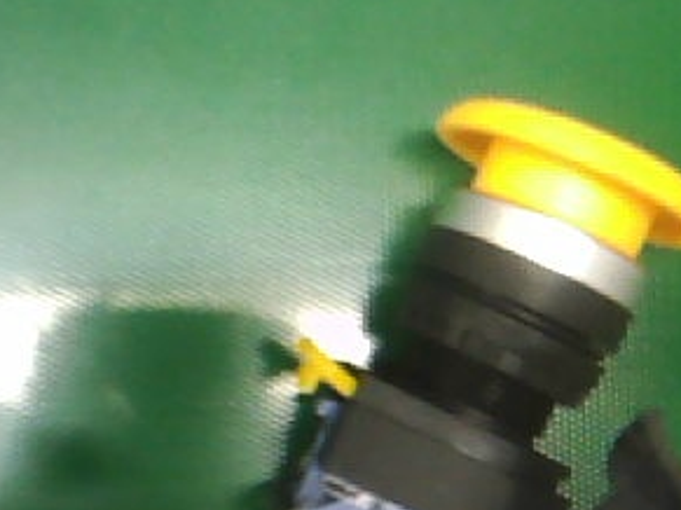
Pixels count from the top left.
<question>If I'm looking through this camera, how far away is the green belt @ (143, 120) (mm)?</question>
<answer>172 mm</answer>
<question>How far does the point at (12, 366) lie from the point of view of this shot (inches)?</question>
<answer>6.6 in</answer>
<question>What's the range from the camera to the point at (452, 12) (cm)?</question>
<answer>17.8 cm</answer>
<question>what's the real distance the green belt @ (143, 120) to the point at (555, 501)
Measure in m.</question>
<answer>0.081 m</answer>
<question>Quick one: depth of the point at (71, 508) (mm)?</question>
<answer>166 mm</answer>
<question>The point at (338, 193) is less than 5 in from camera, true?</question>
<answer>no</answer>
